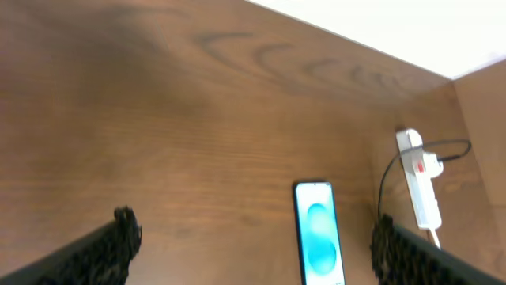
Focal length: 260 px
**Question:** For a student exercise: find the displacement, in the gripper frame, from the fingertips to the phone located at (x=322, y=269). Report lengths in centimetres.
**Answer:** 9.6 cm to the right, 24.7 cm down and 17.4 cm forward.

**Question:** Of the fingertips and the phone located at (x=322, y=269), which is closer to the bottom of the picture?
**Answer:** The phone located at (x=322, y=269).

